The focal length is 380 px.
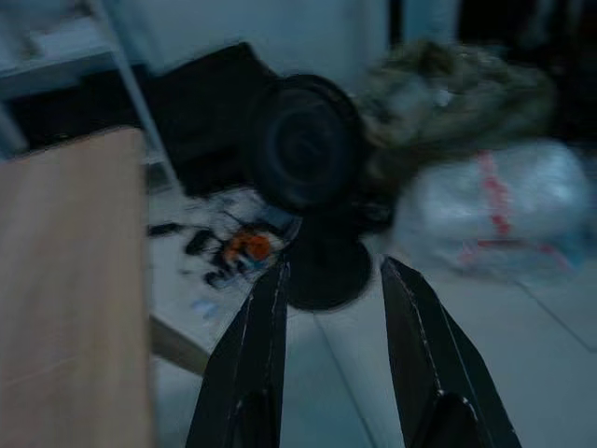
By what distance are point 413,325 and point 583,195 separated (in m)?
1.075

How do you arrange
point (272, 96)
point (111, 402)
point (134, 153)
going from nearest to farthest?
point (111, 402), point (134, 153), point (272, 96)

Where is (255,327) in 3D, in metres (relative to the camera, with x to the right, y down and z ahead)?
(-0.009, 0.022, 0.079)

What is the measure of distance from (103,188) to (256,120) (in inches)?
19.05

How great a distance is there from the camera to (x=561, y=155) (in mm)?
958

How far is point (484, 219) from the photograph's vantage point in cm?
94.2

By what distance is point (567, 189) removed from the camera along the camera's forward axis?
916 mm

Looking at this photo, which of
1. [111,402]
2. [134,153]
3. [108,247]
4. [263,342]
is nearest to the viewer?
[263,342]

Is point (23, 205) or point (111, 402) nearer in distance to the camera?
point (111, 402)

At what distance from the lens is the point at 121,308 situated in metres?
0.287

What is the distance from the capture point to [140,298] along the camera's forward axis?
292 mm

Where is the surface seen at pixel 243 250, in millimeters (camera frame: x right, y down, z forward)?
(-183, 93, 1229)

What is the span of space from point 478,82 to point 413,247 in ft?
1.637

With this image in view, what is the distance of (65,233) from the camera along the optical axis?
368mm

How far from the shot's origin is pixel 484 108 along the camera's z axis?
98.1 centimetres

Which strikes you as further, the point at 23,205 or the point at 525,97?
the point at 525,97

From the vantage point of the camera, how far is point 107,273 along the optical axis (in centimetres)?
31.8

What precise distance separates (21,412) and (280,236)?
1.064m

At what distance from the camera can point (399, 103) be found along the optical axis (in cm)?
110.0

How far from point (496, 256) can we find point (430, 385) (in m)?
1.057

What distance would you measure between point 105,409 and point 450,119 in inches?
38.91

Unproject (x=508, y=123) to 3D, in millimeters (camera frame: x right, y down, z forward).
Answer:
(577, -272, 1054)

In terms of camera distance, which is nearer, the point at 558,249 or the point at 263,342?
the point at 263,342
